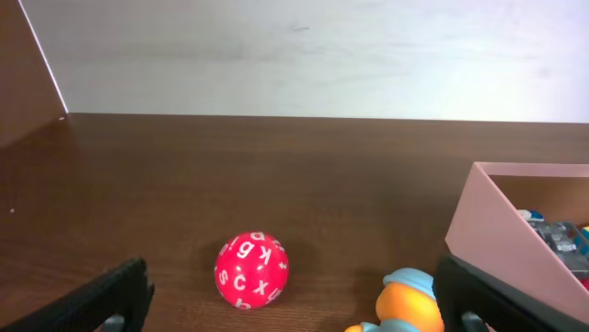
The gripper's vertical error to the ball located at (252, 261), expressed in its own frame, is 10.1 cm down.
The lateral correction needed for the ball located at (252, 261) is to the left.
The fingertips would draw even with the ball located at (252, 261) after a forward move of 11.1 cm.
